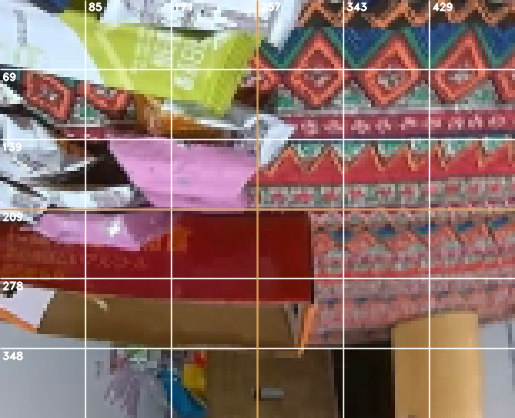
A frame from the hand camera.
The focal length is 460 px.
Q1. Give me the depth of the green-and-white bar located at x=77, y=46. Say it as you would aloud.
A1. seventeen centimetres

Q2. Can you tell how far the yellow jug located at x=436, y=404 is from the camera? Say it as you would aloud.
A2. fifty-nine centimetres

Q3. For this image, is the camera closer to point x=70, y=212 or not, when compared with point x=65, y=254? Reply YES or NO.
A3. YES

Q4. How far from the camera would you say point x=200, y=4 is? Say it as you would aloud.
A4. fourteen centimetres

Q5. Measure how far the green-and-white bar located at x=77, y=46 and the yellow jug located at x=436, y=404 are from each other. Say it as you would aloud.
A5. sixty-four centimetres

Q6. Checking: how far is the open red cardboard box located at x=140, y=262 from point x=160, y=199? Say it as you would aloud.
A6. eight centimetres

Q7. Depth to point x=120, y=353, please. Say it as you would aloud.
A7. two hundred nineteen centimetres

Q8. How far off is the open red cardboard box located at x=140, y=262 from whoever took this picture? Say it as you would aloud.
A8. thirty-three centimetres

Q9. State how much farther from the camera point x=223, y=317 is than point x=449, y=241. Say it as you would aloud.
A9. thirteen centimetres

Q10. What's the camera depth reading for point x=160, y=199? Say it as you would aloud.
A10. twenty-seven centimetres

